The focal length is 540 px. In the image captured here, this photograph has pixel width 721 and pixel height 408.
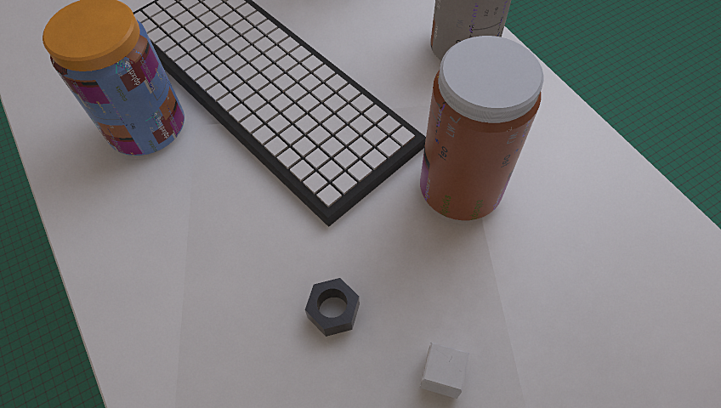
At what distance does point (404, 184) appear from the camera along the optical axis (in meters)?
0.51

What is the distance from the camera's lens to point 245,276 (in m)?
0.47

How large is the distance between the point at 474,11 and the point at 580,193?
7.78 inches

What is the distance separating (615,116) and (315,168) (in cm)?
114.3

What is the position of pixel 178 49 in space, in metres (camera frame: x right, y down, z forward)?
(-0.196, -0.166, 0.579)

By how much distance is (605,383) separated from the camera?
414 millimetres

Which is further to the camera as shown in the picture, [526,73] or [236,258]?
[236,258]

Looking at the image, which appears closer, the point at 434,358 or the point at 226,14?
the point at 434,358

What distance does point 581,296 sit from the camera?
45.0 cm

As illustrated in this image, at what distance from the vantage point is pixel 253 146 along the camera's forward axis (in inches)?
20.32

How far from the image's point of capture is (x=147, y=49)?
1.495ft

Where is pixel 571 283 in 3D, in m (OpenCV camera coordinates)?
(0.179, 0.067, 0.455)

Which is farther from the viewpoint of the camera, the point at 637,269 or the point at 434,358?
the point at 637,269

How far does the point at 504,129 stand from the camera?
37.0cm

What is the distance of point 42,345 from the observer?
112.1 centimetres

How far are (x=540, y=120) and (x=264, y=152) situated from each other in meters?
0.28

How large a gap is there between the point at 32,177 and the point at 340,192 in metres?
0.30
